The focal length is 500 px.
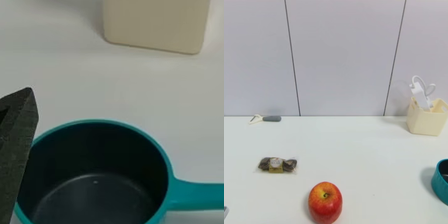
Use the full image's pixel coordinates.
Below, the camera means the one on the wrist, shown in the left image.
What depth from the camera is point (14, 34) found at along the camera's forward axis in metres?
0.578

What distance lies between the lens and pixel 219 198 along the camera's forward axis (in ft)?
1.086

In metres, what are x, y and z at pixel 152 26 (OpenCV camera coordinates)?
(0.044, -0.090, 0.537)

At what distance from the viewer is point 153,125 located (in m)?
0.478

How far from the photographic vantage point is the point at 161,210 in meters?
0.329

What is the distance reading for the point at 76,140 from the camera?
0.400 meters

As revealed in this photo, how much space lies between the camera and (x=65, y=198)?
0.413 m

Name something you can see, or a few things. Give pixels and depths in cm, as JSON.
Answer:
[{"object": "saucepan", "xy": [94, 204], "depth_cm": 40.8}]

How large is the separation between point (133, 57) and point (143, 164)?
184mm

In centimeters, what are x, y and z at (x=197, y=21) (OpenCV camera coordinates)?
(8.9, -9.4, 51.7)

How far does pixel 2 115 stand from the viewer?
0.357ft

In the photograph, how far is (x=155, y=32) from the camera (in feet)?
1.776
